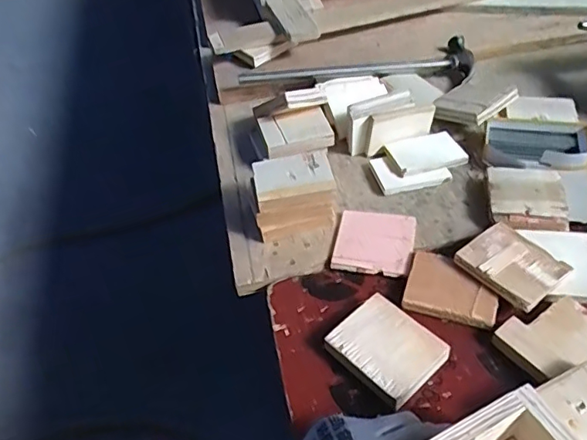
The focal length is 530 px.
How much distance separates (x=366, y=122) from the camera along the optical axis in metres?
0.691

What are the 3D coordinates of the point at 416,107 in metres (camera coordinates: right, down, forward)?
(0.162, -0.147, 0.702)

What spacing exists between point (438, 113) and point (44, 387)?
1.119 m

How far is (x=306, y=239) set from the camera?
2.080ft

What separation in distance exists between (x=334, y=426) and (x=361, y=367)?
0.087 m

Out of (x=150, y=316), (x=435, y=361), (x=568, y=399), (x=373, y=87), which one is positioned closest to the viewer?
(x=568, y=399)

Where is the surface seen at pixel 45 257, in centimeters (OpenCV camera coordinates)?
(-61.4, 9.3, 132.6)

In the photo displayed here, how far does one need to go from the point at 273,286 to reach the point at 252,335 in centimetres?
77.0

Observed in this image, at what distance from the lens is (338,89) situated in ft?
2.547

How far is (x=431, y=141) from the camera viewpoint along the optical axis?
0.700 metres

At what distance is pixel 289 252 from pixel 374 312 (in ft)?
0.450

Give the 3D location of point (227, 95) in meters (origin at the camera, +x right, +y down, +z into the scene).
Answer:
(-0.101, -0.190, 0.816)

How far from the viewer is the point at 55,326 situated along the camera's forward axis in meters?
1.312

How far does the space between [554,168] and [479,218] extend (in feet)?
0.417

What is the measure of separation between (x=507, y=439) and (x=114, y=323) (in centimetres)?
106.8

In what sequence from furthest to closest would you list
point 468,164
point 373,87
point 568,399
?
point 373,87
point 468,164
point 568,399

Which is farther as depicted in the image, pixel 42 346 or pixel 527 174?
pixel 42 346

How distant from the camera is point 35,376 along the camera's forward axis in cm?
128.3

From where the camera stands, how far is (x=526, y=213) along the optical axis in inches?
23.82

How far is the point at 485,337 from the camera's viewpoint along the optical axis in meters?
0.522

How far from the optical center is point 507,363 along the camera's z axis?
0.503 meters

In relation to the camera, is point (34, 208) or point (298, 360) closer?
point (298, 360)

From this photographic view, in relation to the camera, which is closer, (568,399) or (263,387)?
(568,399)
